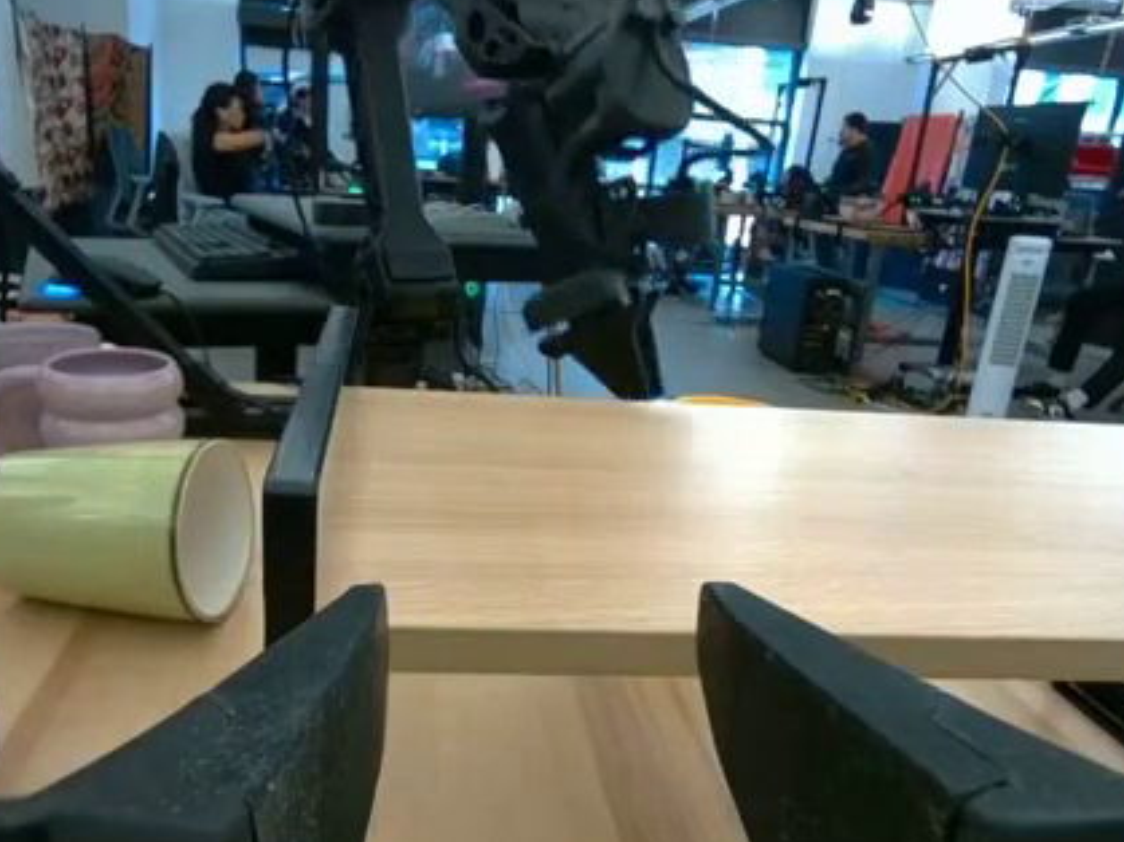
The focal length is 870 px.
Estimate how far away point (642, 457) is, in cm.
30.8
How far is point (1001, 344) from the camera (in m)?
2.854
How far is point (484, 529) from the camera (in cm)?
24.1
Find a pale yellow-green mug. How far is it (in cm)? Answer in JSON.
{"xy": [111, 526], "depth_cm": 42.2}
